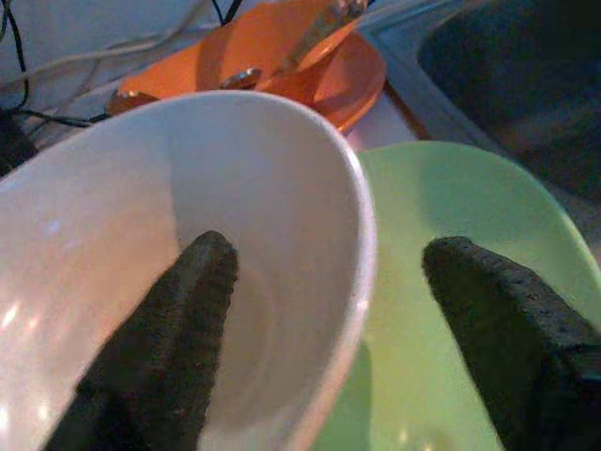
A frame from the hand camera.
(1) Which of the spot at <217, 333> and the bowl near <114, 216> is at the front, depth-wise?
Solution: spot at <217, 333>
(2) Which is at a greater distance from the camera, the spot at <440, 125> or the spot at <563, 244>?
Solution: spot at <440, 125>
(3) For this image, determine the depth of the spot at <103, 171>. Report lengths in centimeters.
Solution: 15.3
